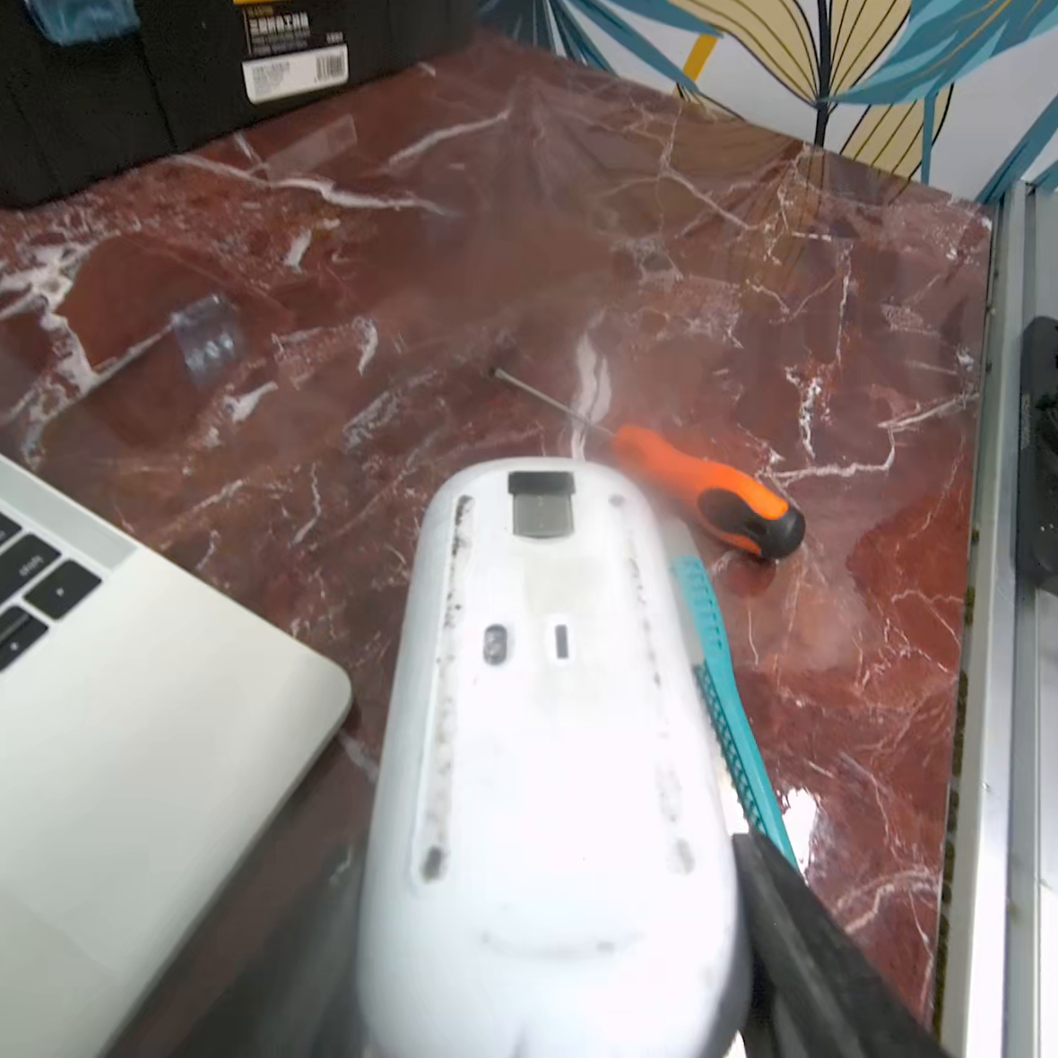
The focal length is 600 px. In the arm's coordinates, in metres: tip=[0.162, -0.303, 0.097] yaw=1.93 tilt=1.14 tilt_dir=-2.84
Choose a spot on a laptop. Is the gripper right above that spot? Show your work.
Laptop: at (4, 734)
Spot straight below the gripper: (551, 855)
Error right in the picture ≈ -0.145 m
Error up in the picture ≈ 0.041 m
Picture right, in the arm's axes = (cos(yaw), sin(yaw)) = (cos(1.93), sin(1.93)) = (-0.352, 0.936)
Picture up, in the arm's axes = (-sin(yaw), cos(yaw)) = (-0.936, -0.352)
Move = error right · picture right + error up · picture up = -0.145 · (-0.352, 0.936) + 0.041 · (-0.936, -0.352) = (0.013, -0.150) m
Goal = tip + move = (0.162, -0.303) + (0.013, -0.150) = (0.175, -0.453) m
Length of the move = √(0.013² + (-0.150)²) = 0.151 m
Lined up (within 0.02 m)? 0.151 ≥ 0.02, so no
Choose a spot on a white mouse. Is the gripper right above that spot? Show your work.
White mouse: at (547, 910)
Spot straight below the gripper: (551, 855)
Error right in the picture ≈ -0.003 m
Error up in the picture ≈ -0.010 m
Picture right, in the arm's axes = (cos(yaw), sin(yaw)) = (cos(1.93), sin(1.93)) = (-0.352, 0.936)
Picture up, in the arm's axes = (-sin(yaw), cos(yaw)) = (-0.936, -0.352)
Move = error right · picture right + error up · picture up = -0.003 · (-0.352, 0.936) + (-0.010) · (-0.936, -0.352) = (0.010, 0.001) m
Goal = tip + move = (0.162, -0.303) + (0.010, 0.001) = (0.172, -0.302) m
Length of the move = √(0.010² + 0.001²) = 0.010 m
Lined up (within 0.02 m)? 0.010 < 0.02, so yes
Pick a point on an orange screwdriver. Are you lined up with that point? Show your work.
Orange screwdriver: at (739, 510)
Spot straight below the gripper: (551, 855)
Error right in the picture ≈ 0.083 m
Error up in the picture ≈ 0.127 m
Picture right, in the arm's axes = (cos(yaw), sin(yaw)) = (cos(1.93), sin(1.93)) = (-0.352, 0.936)
Picture up, in the arm's axes = (-sin(yaw), cos(yaw)) = (-0.936, -0.352)
Move = error right · picture right + error up · picture up = 0.083 · (-0.352, 0.936) + 0.127 · (-0.936, -0.352) = (-0.148, 0.033) m
Goal = tip + move = (0.162, -0.303) + (-0.148, 0.033) = (0.014, -0.270) m
Length of the move = √((-0.148)² + 0.033²) = 0.152 m
Lined up (within 0.02 m)? 0.152 ≥ 0.02, so no
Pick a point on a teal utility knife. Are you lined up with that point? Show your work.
Teal utility knife: at (703, 622)
Spot straight below the gripper: (551, 855)
Error right in the picture ≈ 0.065 m
Error up in the picture ≈ 0.084 m
Picture right, in the arm's axes = (cos(yaw), sin(yaw)) = (cos(1.93), sin(1.93)) = (-0.352, 0.936)
Picture up, in the arm's axes = (-sin(yaw), cos(yaw)) = (-0.936, -0.352)
Move = error right · picture right + error up · picture up = 0.065 · (-0.352, 0.936) + 0.084 · (-0.936, -0.352) = (-0.102, 0.031) m
Goal = tip + move = (0.162, -0.303) + (-0.102, 0.031) = (0.060, -0.272) m
Length of the move = √((-0.102)² + 0.031²) = 0.107 m
Lined up (within 0.02 m)? 0.107 ≥ 0.02, so no
